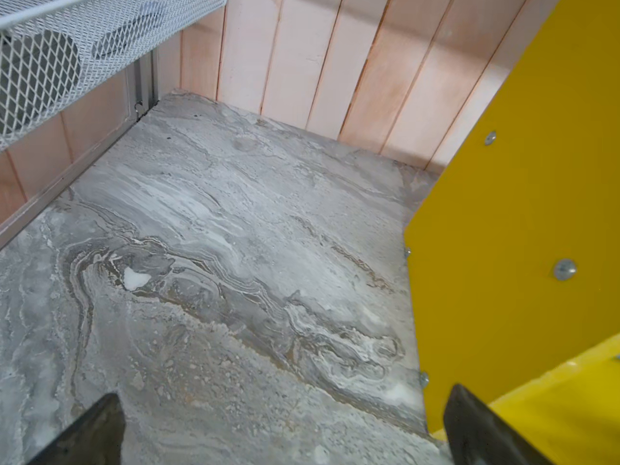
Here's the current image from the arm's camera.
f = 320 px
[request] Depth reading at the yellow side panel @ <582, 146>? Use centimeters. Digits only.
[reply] 18.3
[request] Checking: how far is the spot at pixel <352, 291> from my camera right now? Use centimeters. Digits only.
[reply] 30.3
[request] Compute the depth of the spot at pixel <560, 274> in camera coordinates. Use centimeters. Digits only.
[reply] 17.6
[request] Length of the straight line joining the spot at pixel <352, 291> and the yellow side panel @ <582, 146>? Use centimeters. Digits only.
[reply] 18.6
